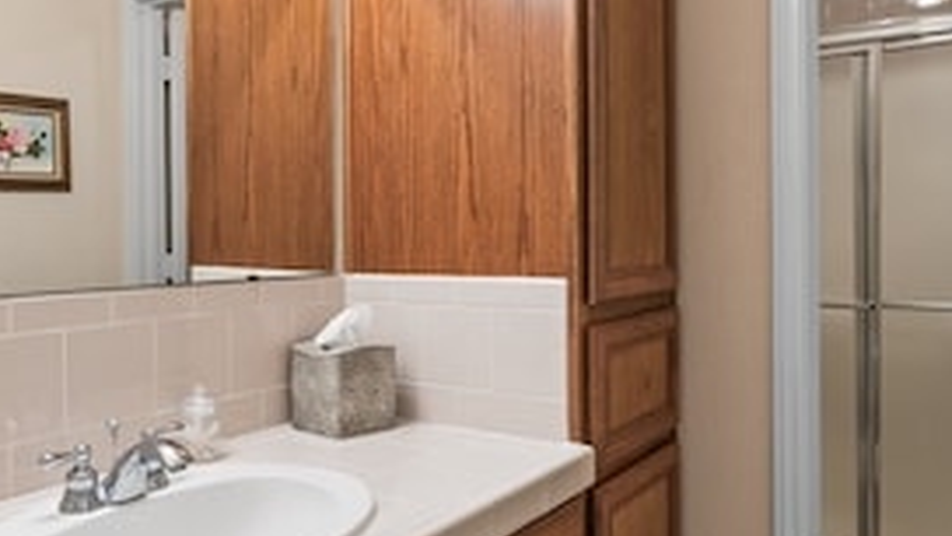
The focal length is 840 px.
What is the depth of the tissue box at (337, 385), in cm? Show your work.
Opposite edges: (286, 387), (401, 387)
Actual size ≈ 19.9 cm
Size in the image = 401 − 286 = 115 px
Distance = focal length × actual size / size in the image = 840 × 19.9 / 115 = 145.4 cm
